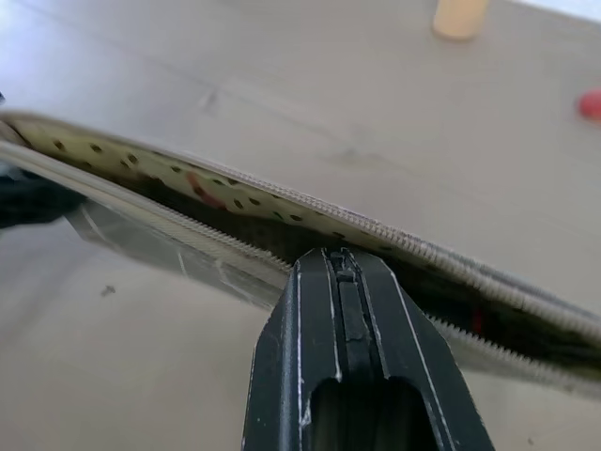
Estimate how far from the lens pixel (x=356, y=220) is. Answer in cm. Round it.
Its depth is about 9 centimeters.
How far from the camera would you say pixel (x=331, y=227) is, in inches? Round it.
Estimated at 4 inches.
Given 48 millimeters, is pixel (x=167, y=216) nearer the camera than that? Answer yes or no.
no
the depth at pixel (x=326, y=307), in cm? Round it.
Looks like 7 centimeters.
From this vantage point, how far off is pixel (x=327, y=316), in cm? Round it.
It's about 6 centimeters away.
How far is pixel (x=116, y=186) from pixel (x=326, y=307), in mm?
Close to 74 millimeters.
